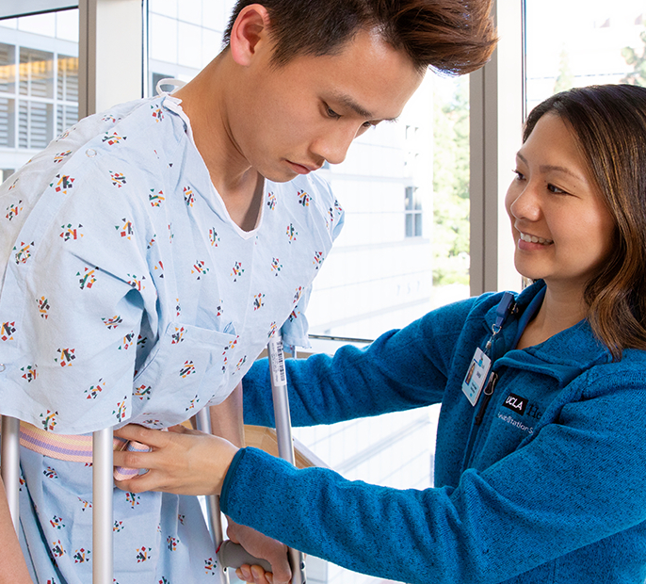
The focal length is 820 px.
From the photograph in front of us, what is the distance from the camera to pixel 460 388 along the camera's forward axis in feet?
4.56

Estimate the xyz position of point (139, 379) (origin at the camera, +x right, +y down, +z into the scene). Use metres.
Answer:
(-0.23, 0.11, 1.02)

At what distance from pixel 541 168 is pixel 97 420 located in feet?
2.41

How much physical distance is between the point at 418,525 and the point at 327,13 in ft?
2.18

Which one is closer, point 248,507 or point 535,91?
point 248,507

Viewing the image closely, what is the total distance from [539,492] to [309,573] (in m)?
1.73

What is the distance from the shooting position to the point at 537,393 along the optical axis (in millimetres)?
1213

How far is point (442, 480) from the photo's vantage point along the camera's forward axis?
1397mm

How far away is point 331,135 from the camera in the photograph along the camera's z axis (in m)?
1.02

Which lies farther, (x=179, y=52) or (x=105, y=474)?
(x=179, y=52)

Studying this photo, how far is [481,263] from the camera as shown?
6.42 feet

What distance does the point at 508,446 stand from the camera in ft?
3.98

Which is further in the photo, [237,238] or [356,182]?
[356,182]

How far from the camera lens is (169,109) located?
1.05 metres

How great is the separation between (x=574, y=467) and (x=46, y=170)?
2.49 feet

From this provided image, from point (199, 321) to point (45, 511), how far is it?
0.34m

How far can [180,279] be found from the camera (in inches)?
40.4

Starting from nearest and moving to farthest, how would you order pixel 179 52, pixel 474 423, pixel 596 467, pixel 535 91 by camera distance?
pixel 596 467 → pixel 474 423 → pixel 535 91 → pixel 179 52

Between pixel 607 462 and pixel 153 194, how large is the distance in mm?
674

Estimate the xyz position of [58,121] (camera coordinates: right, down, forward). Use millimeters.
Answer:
(-1018, -657, 3195)

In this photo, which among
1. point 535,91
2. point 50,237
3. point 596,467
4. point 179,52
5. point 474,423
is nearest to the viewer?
point 50,237

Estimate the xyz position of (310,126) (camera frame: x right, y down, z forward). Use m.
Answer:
(-0.02, -0.20, 1.01)

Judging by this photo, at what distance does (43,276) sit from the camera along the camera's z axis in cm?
88
